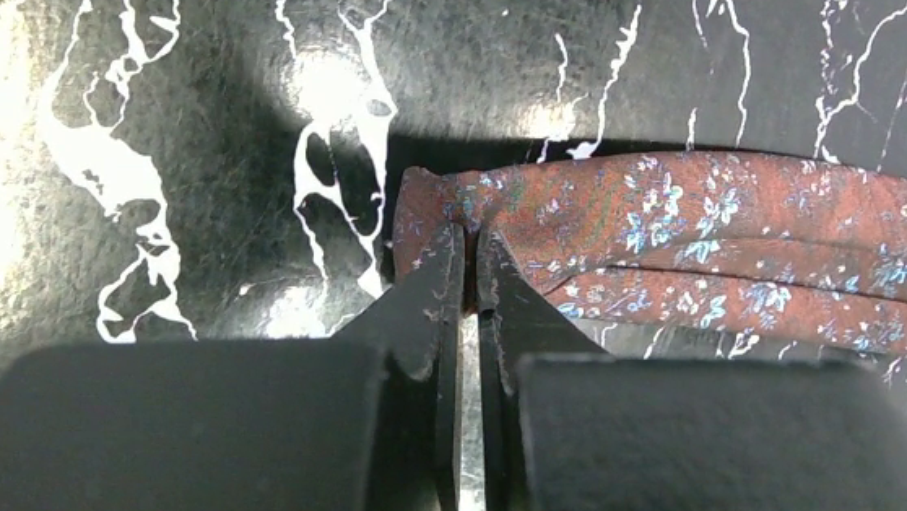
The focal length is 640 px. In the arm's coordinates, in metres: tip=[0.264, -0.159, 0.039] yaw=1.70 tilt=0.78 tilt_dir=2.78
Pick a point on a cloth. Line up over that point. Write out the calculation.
Cloth: pixel (771, 246)
Going straight down, the gripper lands at: (453, 230)
Error right in the image ~ 0.121 m
Error up in the image ~ -0.021 m
Image right, in the arm's axes = (cos(yaw), sin(yaw)) = (cos(1.70), sin(1.70)) = (-0.129, 0.992)
Image up, in the arm's axes = (-sin(yaw), cos(yaw)) = (-0.992, -0.129)
Move = error right * image right + error up * image up = 0.121 * (-0.129, 0.992) + (-0.021) * (-0.992, -0.129) = (0.005, 0.123) m
New position = tip + move = (0.264, -0.159) + (0.005, 0.123) = (0.269, -0.036) m
Distance to move = sqrt(0.005**2 + 0.123**2) = 0.123 m
Already lined up (within 0.02 m)? 0.123 >= 0.02, so no
